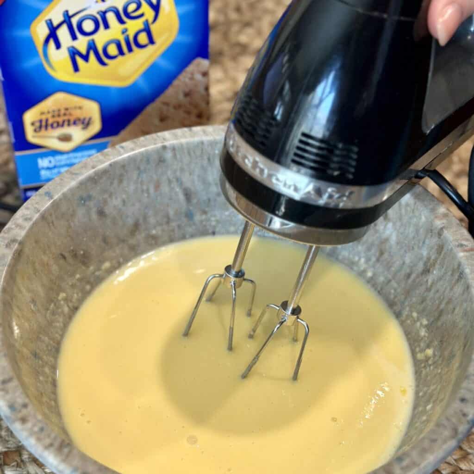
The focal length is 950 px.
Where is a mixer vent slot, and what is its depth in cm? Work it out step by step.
Position in the image: (326, 157)
Edge pixels: (295, 149), (356, 164)
Size in the image = √((356 - 295)² + (164 - 149)²) = 63 px
Real size ≈ 3.4 cm
Depth = focal length · real size / size in the image = 950 · 3.4 / 63 = 51.3 cm
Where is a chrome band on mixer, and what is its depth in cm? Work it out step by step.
Position in the image: (304, 182)
Edge pixels: (226, 148), (382, 202)
Size in the image = √((382 - 226)² + (202 - 148)²) = 165 px
Real size ≈ 9.0 cm
Depth = focal length · real size / size in the image = 950 · 9.0 / 165 = 51.8 cm
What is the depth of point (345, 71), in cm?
49.3
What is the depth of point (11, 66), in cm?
72.5
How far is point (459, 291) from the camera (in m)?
0.656
